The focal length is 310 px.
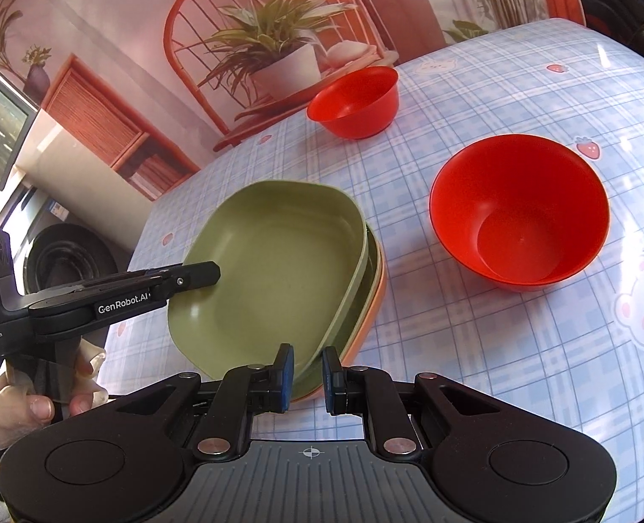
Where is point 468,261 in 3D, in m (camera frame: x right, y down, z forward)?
(0.091, -0.001, 0.182)

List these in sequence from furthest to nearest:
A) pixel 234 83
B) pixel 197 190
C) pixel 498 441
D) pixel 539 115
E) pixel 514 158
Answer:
pixel 234 83 > pixel 197 190 > pixel 539 115 > pixel 514 158 > pixel 498 441

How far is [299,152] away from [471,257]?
0.282 meters

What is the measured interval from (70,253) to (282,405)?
1.451 meters

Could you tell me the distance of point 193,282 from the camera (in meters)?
0.201

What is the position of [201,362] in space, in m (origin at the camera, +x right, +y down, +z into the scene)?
(-0.076, 0.063, 0.183)

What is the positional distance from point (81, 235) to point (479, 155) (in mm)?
1473

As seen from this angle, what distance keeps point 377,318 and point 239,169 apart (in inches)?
13.77

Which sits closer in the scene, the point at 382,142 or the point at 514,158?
the point at 514,158

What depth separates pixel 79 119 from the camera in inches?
21.24

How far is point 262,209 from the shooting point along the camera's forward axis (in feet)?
0.742

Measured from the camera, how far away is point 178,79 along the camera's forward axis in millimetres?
536

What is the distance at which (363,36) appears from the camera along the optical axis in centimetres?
50.7

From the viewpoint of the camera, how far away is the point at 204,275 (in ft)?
0.687

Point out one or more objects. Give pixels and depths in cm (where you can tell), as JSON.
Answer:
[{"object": "green plate", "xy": [276, 272], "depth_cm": 21.0}, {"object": "orange plate", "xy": [374, 305]}]

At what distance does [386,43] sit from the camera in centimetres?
52.1

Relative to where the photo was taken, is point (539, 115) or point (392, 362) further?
point (539, 115)

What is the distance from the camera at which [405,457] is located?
2.01 inches
